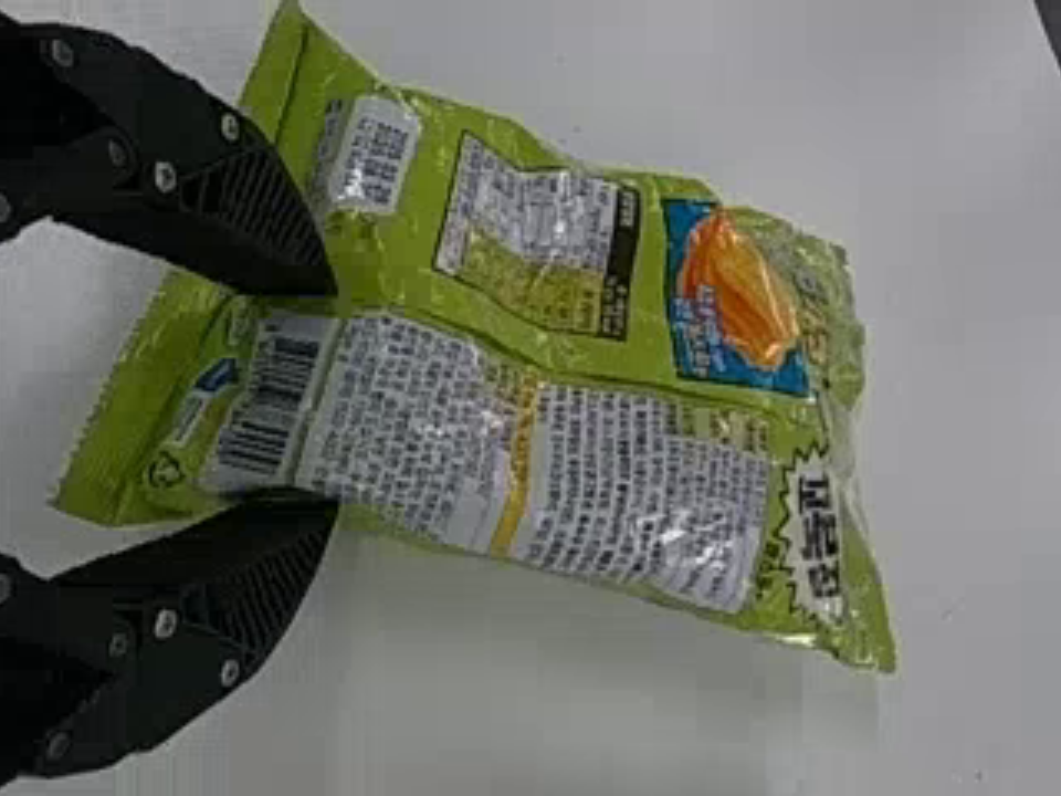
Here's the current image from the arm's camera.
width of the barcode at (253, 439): 0.015 m
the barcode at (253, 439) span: 0.033 m
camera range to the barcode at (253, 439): 0.174 m
